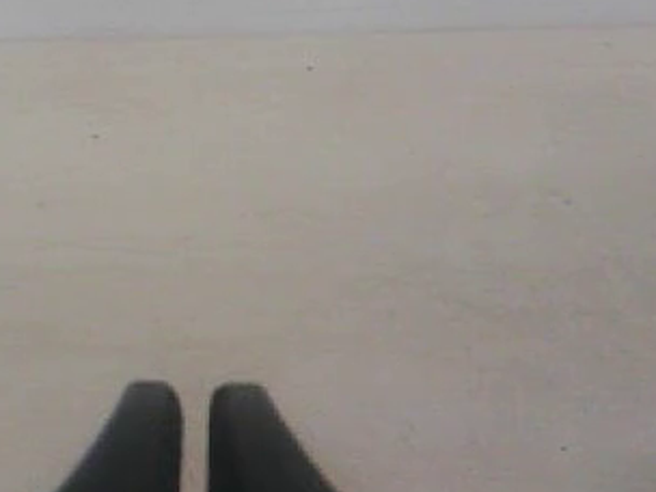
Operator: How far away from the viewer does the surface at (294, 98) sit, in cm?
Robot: Somewhere near 59.1 cm.
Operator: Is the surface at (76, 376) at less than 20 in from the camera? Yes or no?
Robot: Yes.
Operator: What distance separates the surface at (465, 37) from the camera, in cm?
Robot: Roughly 66.2 cm from the viewpoint.
